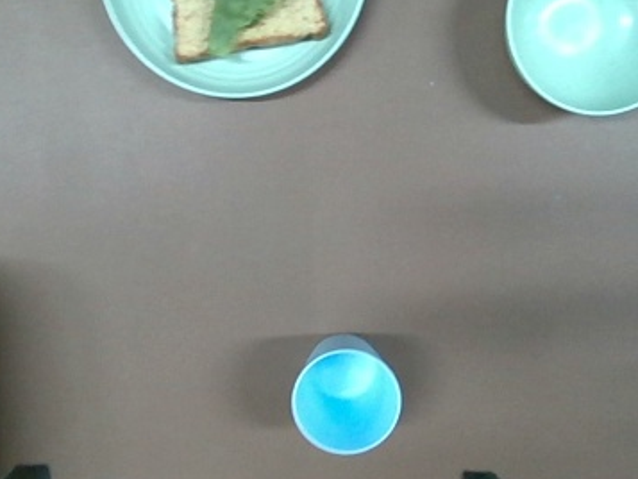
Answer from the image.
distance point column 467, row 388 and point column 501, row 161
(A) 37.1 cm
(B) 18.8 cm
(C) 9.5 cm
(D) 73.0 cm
B

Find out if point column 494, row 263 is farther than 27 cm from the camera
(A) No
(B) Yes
B

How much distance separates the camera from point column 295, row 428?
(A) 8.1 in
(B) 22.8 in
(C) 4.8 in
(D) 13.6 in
B

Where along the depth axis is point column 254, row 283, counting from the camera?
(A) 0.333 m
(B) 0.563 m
B

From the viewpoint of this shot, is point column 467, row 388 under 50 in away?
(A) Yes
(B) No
A

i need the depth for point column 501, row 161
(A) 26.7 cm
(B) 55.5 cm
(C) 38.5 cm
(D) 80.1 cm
B

